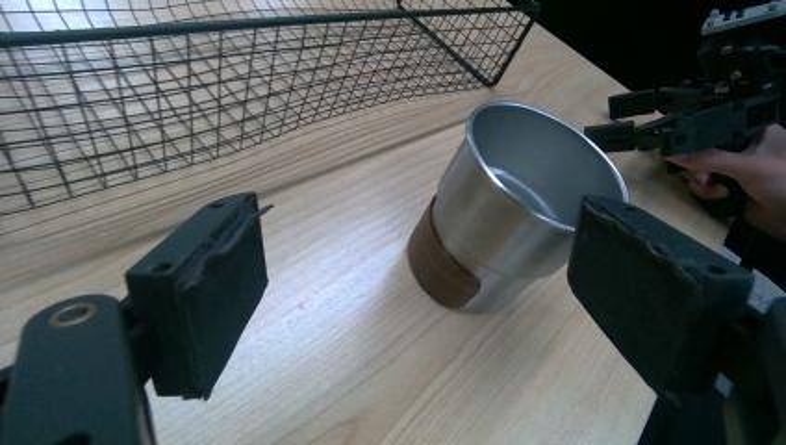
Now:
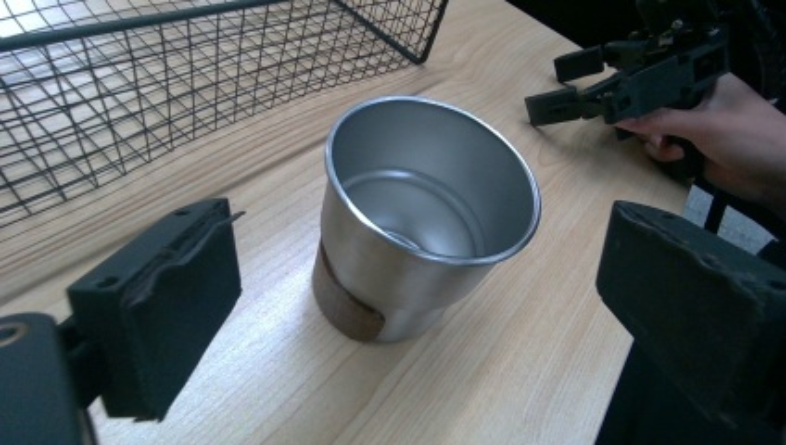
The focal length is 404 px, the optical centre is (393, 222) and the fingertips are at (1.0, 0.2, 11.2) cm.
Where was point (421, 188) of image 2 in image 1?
[512, 185]
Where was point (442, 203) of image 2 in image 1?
[527, 200]
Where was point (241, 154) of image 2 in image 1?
[346, 141]
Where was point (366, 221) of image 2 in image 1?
[496, 181]
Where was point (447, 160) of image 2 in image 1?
[539, 163]
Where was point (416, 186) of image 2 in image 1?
[508, 183]
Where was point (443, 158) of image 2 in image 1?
[537, 161]
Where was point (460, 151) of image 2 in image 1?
[553, 155]
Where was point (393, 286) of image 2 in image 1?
[500, 247]
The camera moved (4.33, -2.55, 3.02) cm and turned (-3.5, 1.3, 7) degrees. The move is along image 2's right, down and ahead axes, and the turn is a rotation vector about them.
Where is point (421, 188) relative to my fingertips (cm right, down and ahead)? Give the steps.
In image 1: (512, 185)
Lens distortion: small
Corrected for the turn = (512, 185) rotated by (3.5, -1.3, -7) degrees = (496, 147)
Shift in x = 496 - 421 = 75 px
Pixels from centre = 496 - 393 = 103 px
Depth = (focal length * move right - pixels from centre * move ahead) / shift = (404 * 4.33 - 103 * 3.02) / 75 = (1749.32 - 311.06) / 75 = 1438.26 / 75 = 19.2 cm
Right of the camera = (x - centre x) * depth / focal length = (421 - 393) * 19.2 / 404 = 1.3 cm
Down from the camera = (y - centre y) * depth / focal length = (188 - 222) * 19.2 / 404 = -1.6 cm
From the fingertips = (right, down, depth) - fingertips = (1.3, -1.6, 19.2) - (1.0, 0.2, 11.2) = (0.3, -1.8, 8.0) cm
Would closing now pinch that exact spot? no
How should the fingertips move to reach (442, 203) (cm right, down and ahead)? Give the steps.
In image 1: (527, 200)
Lens distortion: small
Corrected for the turn = (527, 200) rotated by (3.5, -1.3, -7) degrees = (513, 160)
Shift in x = 513 - 442 = 71 px
Pixels from centre = 513 - 393 = 120 px
Depth = (focal length * move right - pixels from centre * move ahead) / shift = (404 * 4.33 - 120 * 3.02) / 71 = (1749.32 - 362.4) / 71 = 1386.92 / 71 = 19.5 cm
Right of the camera = (x - centre x) * depth / focal length = (442 - 393) * 19.5 / 404 = 2.4 cm
Down from the camera = (y - centre y) * depth / focal length = (203 - 222) * 19.5 / 404 = -0.9 cm
From the fingertips = (right, down, depth) - fingertips = (2.4, -0.9, 19.5) - (1.0, 0.2, 11.2) = (1.4, -1.1, 8.3) cm
Would closing now pinch that exact spot? no
